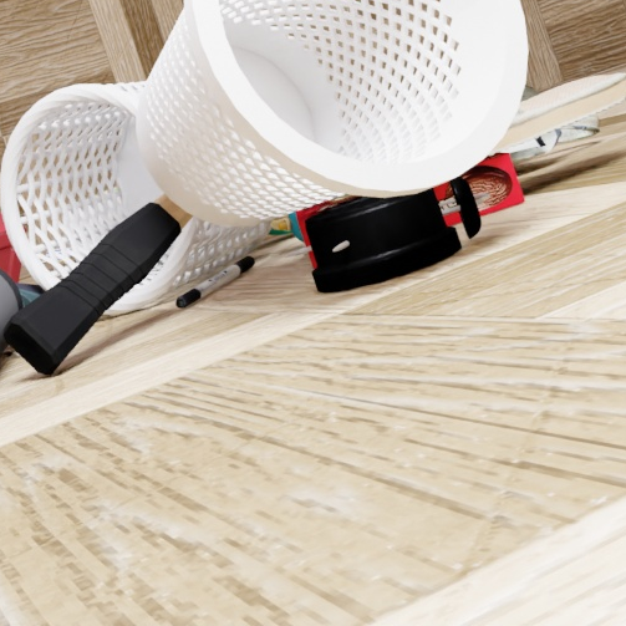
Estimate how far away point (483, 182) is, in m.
0.842
